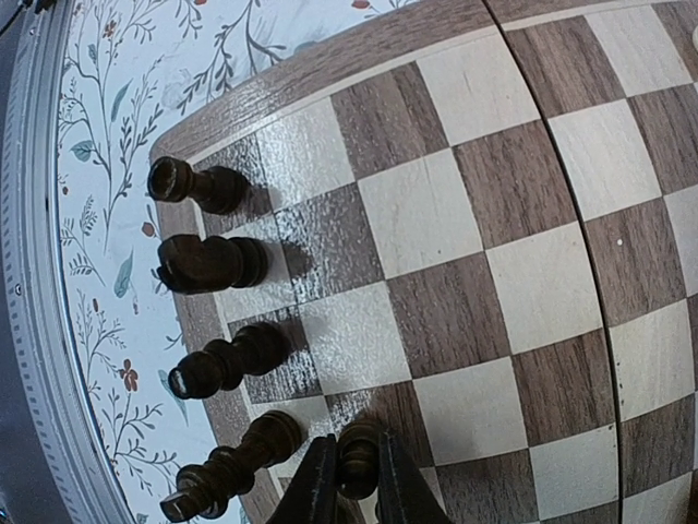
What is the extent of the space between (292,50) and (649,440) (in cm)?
19.9

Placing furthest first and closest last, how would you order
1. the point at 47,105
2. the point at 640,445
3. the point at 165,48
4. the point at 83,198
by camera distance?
the point at 47,105 → the point at 83,198 → the point at 165,48 → the point at 640,445

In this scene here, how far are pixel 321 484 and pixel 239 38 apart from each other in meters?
0.18

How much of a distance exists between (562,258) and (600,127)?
0.04m

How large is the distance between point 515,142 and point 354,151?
4.7 cm

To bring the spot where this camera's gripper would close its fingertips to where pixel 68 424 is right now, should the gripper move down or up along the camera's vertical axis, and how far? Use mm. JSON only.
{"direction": "down", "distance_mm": 76}

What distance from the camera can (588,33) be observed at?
84mm

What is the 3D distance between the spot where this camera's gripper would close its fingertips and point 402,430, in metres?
0.02

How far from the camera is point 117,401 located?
18.6 cm

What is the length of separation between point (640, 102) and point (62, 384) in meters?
0.36

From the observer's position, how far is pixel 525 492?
92mm

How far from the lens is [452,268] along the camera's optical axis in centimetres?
10.0

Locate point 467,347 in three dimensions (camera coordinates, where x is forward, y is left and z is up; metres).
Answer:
(0.099, -0.033, -0.025)

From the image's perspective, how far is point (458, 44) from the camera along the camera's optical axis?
0.321 feet

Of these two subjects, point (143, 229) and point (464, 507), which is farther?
point (143, 229)

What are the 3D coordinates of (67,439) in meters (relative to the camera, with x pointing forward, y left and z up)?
(0.214, 0.228, -0.144)

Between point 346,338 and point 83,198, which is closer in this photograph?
point 346,338

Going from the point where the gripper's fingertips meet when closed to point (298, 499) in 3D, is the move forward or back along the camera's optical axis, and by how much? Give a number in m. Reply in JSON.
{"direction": "back", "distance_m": 0.030}

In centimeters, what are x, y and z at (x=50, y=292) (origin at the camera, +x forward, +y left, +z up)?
(21.1, 22.0, -2.4)

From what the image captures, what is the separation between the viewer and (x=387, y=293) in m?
0.11

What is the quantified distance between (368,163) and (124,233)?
0.486ft

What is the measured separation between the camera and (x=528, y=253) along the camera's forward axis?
0.307 ft

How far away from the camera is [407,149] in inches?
4.10

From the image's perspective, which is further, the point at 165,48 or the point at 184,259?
the point at 165,48

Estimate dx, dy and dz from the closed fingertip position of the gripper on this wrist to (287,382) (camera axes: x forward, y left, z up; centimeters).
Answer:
(2.5, 2.3, 1.1)

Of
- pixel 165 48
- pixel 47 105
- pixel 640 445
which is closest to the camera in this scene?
pixel 640 445

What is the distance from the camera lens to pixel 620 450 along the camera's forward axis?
0.08 meters
